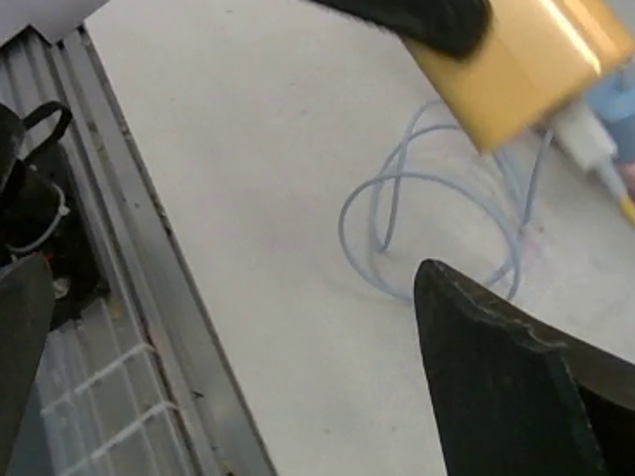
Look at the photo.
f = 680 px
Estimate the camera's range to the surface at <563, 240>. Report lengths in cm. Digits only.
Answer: 38.9
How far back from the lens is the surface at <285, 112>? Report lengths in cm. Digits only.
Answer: 52.4
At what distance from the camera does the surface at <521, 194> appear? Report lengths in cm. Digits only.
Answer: 41.2
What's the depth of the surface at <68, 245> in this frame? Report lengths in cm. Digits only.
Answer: 53.3
